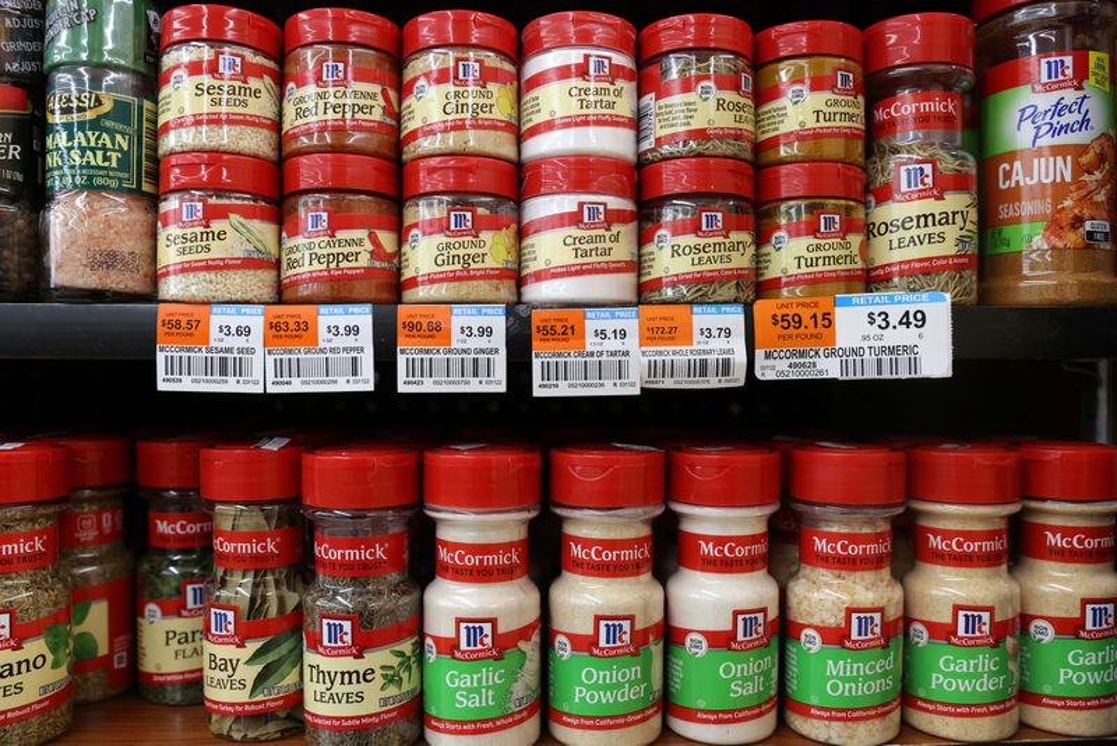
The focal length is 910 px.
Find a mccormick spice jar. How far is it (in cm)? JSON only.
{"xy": [341, 84], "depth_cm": 34.8}
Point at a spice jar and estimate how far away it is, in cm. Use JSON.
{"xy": [920, 158], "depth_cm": 34.6}
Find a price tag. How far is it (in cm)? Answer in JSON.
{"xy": [855, 337], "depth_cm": 33.1}
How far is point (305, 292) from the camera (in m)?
0.34
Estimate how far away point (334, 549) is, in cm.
32.8
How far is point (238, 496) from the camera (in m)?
0.34
